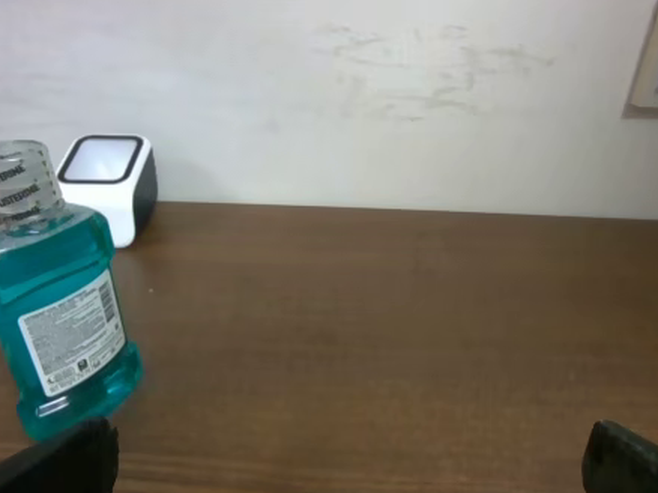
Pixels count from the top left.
What's the lateral misalignment of the mouthwash bottle relative to the jaws? Tell me briefly. From here, 161 mm to the left.
Along the direction of approach, how far does the mouthwash bottle lie ahead of the tips? Tell me briefly. 151 mm from the fingertips.
